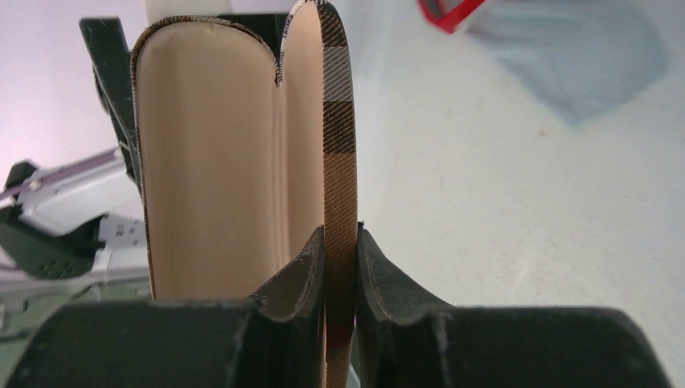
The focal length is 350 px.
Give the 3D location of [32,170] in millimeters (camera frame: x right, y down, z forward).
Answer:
(-356, -27, 393)

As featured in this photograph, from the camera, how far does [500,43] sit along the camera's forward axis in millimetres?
301

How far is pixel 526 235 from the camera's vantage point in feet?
0.92

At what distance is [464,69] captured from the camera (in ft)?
1.11

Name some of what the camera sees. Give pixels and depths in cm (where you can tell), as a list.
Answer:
- open plaid case (210,162)
- pale blue cloth (565,56): 25.2 cm

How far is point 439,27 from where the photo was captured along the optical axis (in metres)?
0.34

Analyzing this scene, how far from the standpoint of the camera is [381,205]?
46.6 cm

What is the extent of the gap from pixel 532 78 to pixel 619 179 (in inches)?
4.01

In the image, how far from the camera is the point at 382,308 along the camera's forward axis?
6.8 centimetres

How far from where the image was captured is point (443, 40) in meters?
0.36

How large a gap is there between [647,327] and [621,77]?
157 millimetres

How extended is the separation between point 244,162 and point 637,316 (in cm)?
25.3

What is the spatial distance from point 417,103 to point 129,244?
0.41 metres

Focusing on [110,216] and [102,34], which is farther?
[110,216]

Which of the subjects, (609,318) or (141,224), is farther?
(141,224)

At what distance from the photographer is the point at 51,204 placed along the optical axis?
14.27 inches

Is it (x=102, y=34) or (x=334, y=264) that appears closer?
(x=334, y=264)

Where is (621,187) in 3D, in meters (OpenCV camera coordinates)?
(0.178, -0.004, 0.222)
